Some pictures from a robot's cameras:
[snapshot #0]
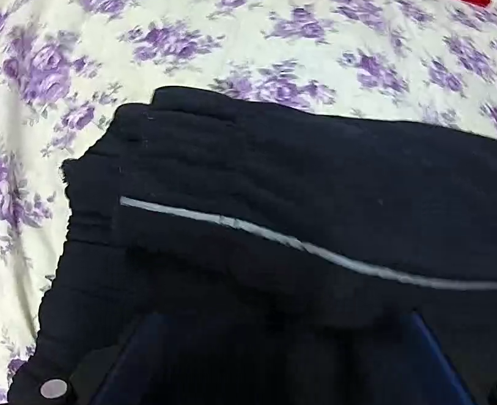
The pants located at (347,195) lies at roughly 0.179 m from the camera.
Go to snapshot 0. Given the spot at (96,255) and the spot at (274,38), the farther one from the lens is the spot at (274,38).
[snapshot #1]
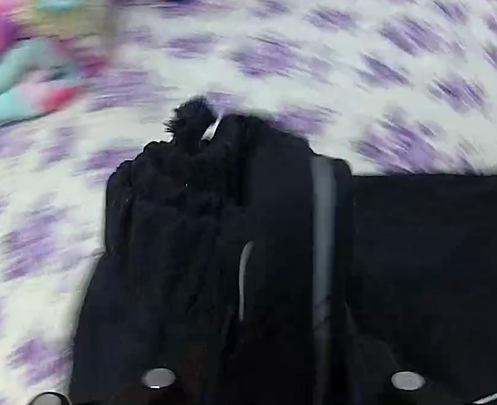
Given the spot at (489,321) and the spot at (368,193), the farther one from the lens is the spot at (368,193).
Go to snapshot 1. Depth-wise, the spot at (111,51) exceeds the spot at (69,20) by 0.062 m.
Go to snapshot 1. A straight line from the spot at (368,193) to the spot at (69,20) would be 0.318 m long.
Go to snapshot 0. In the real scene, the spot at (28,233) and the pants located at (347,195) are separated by 0.165 m, point to point.
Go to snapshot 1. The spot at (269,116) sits 0.323 m from the camera.
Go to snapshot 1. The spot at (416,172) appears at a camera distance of 0.277 m.
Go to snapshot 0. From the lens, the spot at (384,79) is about 0.280 m away.
